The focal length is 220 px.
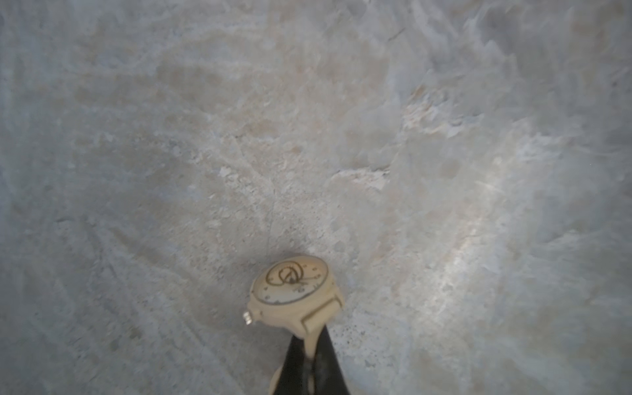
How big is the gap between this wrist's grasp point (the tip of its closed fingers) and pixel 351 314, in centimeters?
2.1

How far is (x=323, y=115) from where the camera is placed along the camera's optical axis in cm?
10.0

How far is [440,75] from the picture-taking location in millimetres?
96

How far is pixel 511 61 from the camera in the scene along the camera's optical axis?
0.308ft

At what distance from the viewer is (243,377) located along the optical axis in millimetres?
111

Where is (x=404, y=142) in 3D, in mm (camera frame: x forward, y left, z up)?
(99, -41, 25)

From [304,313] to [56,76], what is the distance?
155 mm

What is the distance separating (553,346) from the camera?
10.1 centimetres

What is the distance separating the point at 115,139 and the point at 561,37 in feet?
0.665

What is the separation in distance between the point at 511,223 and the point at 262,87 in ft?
0.413

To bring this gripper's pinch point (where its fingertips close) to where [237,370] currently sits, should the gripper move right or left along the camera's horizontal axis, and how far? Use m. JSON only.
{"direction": "left", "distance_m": 0.037}

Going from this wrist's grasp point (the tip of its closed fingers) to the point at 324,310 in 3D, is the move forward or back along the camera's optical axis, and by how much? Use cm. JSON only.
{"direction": "back", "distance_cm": 1.8}

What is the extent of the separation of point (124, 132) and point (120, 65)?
0.029 meters

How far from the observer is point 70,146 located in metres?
0.108

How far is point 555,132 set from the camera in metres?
0.095

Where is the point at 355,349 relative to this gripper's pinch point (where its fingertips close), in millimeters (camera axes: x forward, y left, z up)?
(11, -21, -16)

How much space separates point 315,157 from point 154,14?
0.096m

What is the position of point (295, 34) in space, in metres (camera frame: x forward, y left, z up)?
(0.098, 0.007, 0.069)

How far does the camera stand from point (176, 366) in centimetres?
11.3

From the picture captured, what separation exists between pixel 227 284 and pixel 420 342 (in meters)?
0.096

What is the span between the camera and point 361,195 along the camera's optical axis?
102mm

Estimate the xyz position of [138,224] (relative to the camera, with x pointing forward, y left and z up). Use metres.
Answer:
(0.109, 0.086, -0.011)
